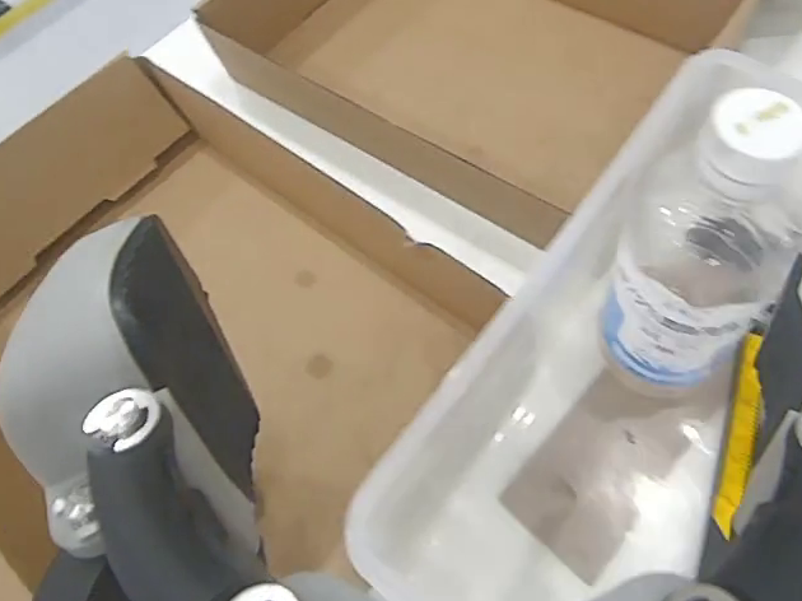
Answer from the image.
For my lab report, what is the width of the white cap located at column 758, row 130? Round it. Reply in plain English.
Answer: The white cap located at column 758, row 130 is roughly 3 cm across.
